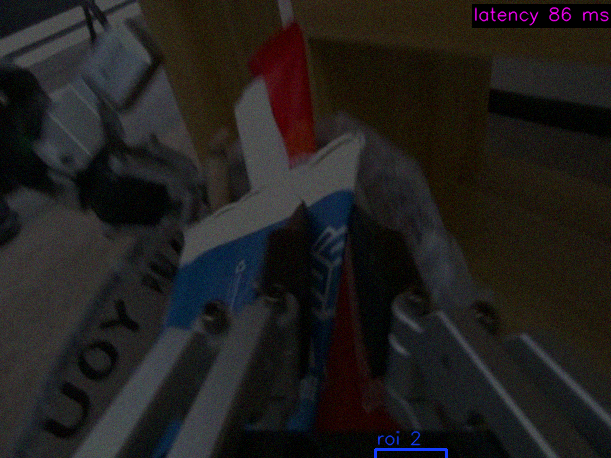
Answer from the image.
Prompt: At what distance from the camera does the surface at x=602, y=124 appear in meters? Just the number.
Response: 0.693

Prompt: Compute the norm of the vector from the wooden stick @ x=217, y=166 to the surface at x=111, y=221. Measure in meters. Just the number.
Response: 0.073

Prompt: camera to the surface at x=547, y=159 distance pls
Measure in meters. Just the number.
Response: 0.713

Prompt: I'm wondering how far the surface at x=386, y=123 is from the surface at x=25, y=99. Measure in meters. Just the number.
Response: 0.373

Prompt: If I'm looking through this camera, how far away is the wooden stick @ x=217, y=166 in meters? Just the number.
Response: 0.221

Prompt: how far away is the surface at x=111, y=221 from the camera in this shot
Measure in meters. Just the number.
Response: 0.201

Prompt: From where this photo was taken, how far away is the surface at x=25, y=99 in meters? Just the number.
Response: 0.191

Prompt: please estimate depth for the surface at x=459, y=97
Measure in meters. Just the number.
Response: 0.516

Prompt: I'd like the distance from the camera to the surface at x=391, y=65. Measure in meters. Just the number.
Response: 0.396

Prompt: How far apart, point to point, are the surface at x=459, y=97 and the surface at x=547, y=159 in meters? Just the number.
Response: 0.367

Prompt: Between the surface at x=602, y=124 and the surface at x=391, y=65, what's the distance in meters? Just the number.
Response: 0.639

